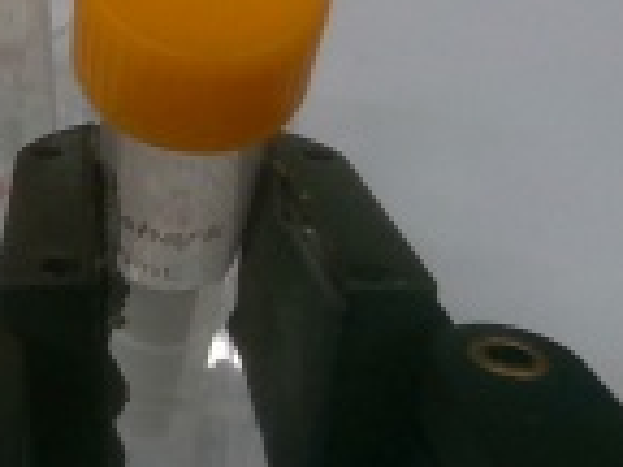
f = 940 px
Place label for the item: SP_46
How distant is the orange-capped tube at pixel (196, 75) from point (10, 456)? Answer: 0.027 m
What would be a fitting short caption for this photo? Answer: Orange-capped tube between dark gripper jaws
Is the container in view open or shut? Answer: It is shut, with its cap on.
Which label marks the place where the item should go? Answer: SP_46
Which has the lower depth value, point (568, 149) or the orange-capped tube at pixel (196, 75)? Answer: the orange-capped tube at pixel (196, 75)
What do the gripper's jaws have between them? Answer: A tube with an orange cap
